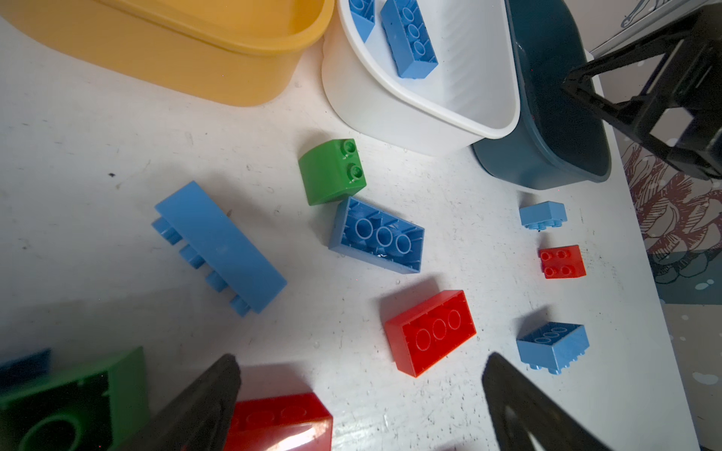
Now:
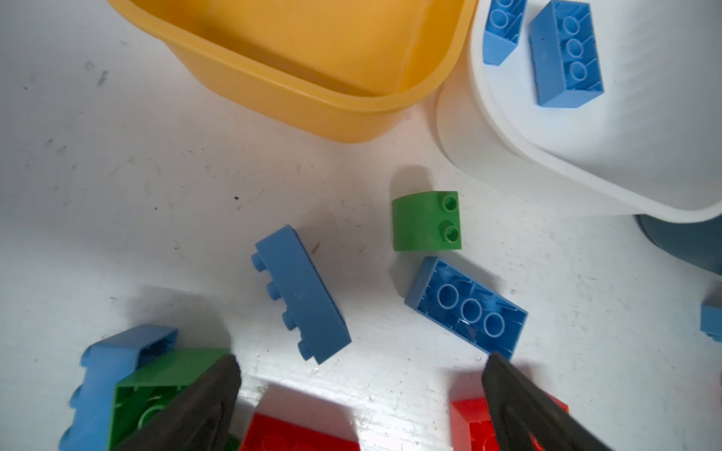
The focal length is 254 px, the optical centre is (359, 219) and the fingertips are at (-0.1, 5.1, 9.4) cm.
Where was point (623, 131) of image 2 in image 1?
[456, 94]
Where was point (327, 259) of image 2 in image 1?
[244, 222]
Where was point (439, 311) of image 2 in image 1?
[359, 242]
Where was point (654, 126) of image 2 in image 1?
[472, 87]
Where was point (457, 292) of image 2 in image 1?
[371, 224]
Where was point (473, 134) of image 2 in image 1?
[356, 85]
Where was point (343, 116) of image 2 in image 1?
[237, 63]
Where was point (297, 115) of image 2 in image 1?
[181, 70]
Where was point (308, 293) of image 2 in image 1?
[232, 246]
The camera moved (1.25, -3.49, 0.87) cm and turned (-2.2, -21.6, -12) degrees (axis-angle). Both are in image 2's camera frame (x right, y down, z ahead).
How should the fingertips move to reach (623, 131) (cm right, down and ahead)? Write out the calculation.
Match in image 1: (456, 94)
Lens distortion: small, but non-square pixels can throw off triangulation
Estimated depth ≈ 19.1 cm
Right of the camera ≈ 19.9 cm
Down from the camera ≈ -6.2 cm
Offset = (right, down, depth) − fingertips = (19.9, -6.2, 19.1) − (-0.1, 5.1, 9.4) = (20.0, -11.3, 9.7) cm
If I closed now, would that point be between the fingertips? no
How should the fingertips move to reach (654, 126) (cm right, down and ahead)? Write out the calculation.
Match in image 1: (472, 87)
Lens distortion: small, but non-square pixels can throw off triangulation
Estimated depth ≈ 17.4 cm
Right of the camera ≈ 20.3 cm
Down from the camera ≈ -6.0 cm
Offset = (right, down, depth) − fingertips = (20.3, -6.0, 17.4) − (-0.1, 5.1, 9.4) = (20.4, -11.1, 8.0) cm
If I closed now, would that point be between the fingertips? no
